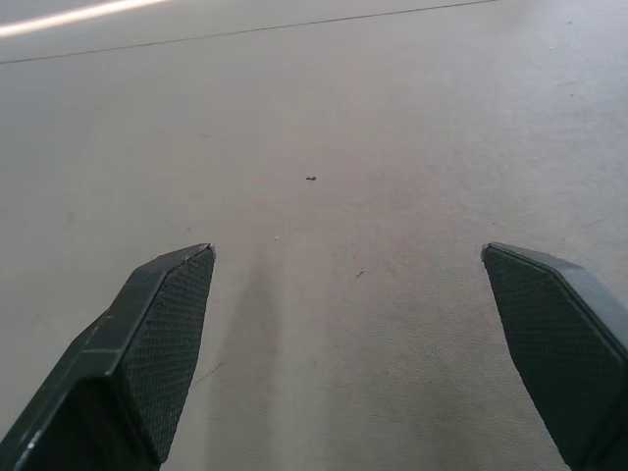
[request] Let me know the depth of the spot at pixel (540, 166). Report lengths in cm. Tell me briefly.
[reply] The depth is 14.5 centimeters.
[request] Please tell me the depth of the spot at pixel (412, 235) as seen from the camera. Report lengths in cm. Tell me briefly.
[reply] Roughly 13.3 centimeters.
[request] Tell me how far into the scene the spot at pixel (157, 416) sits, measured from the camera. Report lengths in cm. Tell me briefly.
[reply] Maybe 6.5 centimeters.
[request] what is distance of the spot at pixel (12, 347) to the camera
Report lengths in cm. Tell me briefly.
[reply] That's 12.6 centimeters.
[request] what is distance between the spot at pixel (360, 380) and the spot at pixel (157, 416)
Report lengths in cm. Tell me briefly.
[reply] Around 5.7 centimeters.
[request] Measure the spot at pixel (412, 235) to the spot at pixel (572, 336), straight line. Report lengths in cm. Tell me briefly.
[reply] Looks like 7.0 centimeters.
